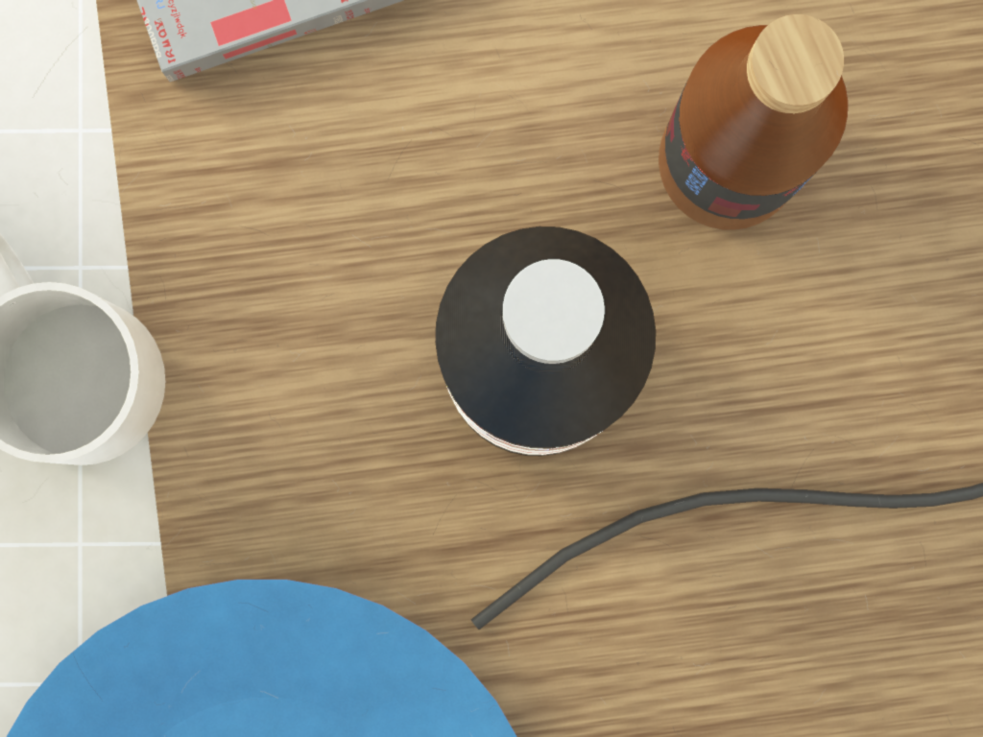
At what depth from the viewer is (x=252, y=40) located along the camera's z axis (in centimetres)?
99.3

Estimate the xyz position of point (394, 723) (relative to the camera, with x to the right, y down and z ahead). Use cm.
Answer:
(-4.0, 14.7, 99.4)

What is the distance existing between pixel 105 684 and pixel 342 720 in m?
0.10

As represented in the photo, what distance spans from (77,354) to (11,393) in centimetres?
3.2

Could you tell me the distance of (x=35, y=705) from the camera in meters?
0.98

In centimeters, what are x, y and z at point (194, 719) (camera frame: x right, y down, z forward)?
(-12.4, 14.6, 99.8)

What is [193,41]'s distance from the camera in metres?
0.99

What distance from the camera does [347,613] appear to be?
98.3 cm

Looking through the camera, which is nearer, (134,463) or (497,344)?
(497,344)

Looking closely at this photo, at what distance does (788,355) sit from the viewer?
39.76 inches

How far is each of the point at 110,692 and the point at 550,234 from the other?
304mm

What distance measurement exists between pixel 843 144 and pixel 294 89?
0.766 ft

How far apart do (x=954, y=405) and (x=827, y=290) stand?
7.2cm

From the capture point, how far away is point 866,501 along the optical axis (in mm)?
1001

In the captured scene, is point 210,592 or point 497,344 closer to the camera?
point 497,344

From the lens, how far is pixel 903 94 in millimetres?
1016

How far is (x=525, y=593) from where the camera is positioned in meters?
1.00

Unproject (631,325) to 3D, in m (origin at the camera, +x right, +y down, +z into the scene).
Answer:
(0.047, -0.014, 0.802)

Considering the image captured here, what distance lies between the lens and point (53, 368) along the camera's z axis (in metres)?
1.01

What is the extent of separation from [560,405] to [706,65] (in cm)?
15.2

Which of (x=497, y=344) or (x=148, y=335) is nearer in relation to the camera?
(x=497, y=344)
